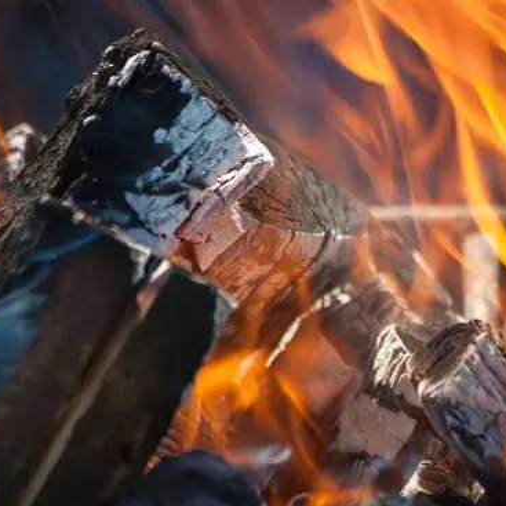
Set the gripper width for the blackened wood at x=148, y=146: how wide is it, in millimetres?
92 millimetres
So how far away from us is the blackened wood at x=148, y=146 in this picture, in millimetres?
518 millimetres
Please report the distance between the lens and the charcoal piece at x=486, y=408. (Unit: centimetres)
49 centimetres
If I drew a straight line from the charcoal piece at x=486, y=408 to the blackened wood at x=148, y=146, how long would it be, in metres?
0.18 metres
